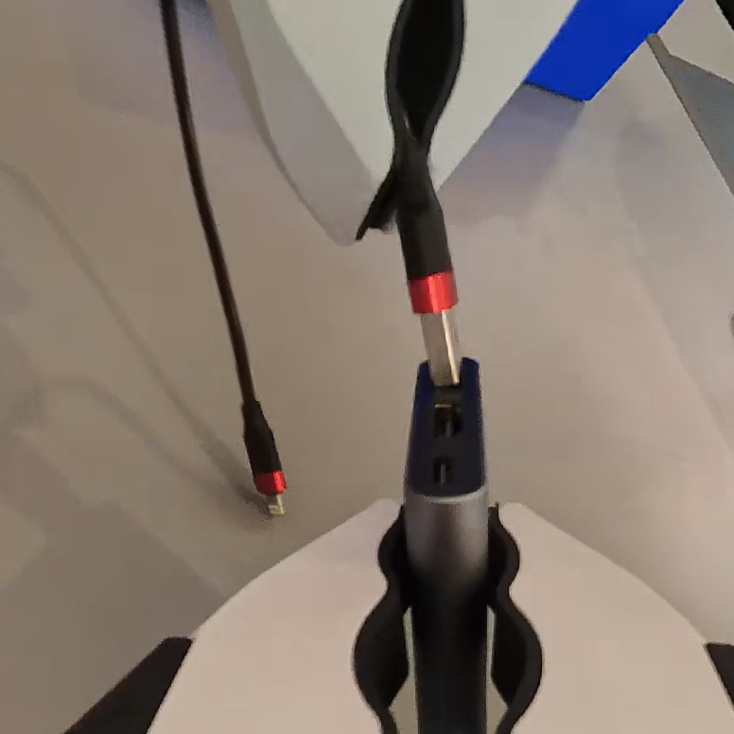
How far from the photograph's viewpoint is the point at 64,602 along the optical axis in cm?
18.7

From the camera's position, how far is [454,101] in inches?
5.16

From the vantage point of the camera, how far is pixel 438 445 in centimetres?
11.1

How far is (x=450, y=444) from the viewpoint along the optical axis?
11.1cm

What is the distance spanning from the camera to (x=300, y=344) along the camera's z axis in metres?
0.278

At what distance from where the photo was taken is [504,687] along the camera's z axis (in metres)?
0.096
